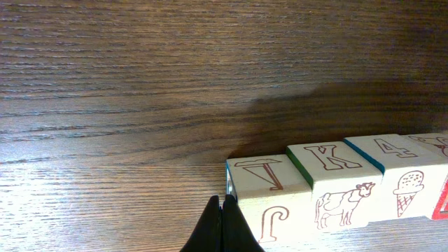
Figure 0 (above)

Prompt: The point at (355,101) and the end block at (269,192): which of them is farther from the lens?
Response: point at (355,101)

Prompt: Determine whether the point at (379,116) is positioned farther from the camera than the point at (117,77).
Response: Yes.

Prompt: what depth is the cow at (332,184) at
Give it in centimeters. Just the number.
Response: 9.0

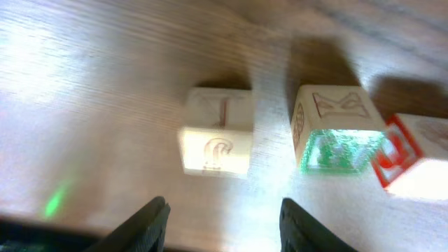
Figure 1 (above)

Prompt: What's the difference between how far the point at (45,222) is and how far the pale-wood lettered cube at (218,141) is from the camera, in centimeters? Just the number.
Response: 17.8

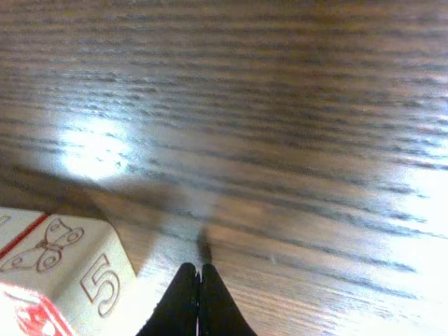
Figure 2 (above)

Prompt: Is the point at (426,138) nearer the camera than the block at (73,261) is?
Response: Yes.

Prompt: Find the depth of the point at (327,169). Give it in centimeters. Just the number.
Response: 6.7

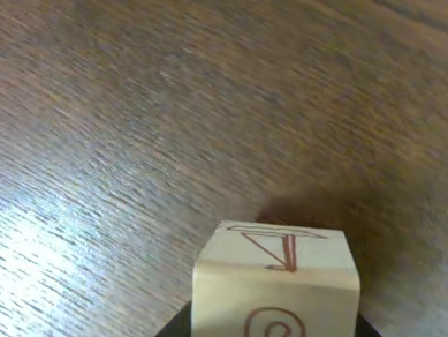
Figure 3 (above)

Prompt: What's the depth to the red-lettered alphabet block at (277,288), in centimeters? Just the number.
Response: 6.4

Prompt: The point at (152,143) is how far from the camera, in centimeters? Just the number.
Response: 11.0

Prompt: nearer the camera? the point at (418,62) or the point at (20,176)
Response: point at (418,62)

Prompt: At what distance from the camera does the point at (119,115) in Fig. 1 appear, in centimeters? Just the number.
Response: 12.9

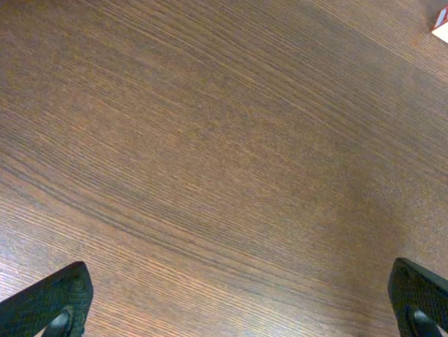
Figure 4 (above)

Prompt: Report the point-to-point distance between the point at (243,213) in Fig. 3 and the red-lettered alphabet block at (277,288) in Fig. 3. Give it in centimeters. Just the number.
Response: 3.9

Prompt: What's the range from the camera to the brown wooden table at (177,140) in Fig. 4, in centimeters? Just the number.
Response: 27.1

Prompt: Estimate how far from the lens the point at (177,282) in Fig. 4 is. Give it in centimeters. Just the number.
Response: 26.5

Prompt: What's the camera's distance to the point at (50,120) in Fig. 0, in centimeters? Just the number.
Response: 9.3

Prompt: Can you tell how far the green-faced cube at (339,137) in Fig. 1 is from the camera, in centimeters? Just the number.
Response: 8.4

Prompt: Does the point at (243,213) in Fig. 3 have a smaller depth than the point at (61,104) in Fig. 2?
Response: No.

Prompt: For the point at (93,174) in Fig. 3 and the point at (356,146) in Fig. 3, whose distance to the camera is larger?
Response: point at (93,174) in Fig. 3

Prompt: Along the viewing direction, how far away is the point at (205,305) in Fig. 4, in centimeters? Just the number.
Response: 26.7

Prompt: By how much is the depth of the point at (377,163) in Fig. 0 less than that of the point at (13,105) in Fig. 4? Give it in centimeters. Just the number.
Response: 16.2

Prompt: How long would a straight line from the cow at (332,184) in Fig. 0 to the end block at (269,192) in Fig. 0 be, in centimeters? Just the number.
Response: 2.6

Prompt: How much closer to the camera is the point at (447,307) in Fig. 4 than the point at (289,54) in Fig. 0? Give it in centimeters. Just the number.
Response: 3.3

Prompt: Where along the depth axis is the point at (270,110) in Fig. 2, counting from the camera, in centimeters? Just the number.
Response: 6.4

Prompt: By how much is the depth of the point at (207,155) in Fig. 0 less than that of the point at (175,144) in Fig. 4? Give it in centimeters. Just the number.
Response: 15.9

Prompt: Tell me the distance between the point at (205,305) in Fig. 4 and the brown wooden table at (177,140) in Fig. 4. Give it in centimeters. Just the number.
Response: 14.7

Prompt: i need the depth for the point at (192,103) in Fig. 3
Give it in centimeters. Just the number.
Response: 10.5

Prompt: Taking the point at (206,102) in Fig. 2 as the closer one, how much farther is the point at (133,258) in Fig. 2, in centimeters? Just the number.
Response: 4.1

